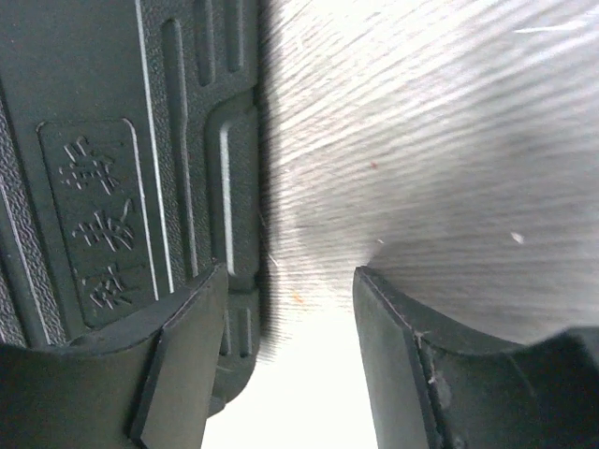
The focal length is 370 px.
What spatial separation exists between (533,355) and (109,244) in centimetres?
14.7

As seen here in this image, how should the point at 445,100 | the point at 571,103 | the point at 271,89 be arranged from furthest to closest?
the point at 271,89 → the point at 445,100 → the point at 571,103

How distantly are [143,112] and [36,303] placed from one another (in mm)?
84

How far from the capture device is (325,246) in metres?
0.165

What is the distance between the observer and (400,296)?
0.348 ft

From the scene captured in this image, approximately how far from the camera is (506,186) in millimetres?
103

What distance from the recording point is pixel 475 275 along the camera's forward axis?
116 mm

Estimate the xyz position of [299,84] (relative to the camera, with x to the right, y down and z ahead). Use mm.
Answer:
(2, -59, 151)

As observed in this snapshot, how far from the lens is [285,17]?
5.79 inches

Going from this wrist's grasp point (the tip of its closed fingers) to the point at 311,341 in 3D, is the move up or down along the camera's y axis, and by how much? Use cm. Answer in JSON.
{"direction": "down", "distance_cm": 4.1}

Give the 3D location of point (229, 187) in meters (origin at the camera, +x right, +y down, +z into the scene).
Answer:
(-0.028, -0.018, 0.162)

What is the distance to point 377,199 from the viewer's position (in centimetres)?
13.7

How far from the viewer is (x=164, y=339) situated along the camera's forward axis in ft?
0.262

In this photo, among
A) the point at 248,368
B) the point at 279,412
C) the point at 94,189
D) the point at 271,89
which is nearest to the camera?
the point at 94,189

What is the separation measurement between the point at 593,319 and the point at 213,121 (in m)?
0.142

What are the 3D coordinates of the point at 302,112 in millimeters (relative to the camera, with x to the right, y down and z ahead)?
(3, -49, 154)

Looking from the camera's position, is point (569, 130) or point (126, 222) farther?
point (126, 222)

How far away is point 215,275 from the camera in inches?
5.19

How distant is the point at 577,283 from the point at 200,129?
0.445 feet

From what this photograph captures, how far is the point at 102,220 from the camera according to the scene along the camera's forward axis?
143 millimetres

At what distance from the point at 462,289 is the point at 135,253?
0.126 meters

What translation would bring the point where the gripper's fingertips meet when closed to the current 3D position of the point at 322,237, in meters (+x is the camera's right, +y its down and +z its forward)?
(0.015, -0.014, 0.015)

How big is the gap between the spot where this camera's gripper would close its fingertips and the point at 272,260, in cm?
4.9

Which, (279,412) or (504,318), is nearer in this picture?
(504,318)

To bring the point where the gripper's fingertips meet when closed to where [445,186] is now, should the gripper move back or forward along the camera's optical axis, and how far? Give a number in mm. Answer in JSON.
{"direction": "back", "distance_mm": 33}

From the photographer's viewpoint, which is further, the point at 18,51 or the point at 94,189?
the point at 94,189

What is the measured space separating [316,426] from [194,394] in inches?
5.08
